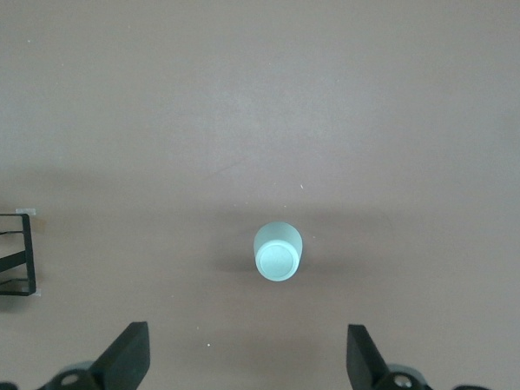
[request] How far does the hand need to go straight ahead to be even with the light blue cup?
[reply] 274 millimetres.
[request] what's the side-to-side gap from the fingers to the light blue cup
[reply] 19 millimetres to the right.
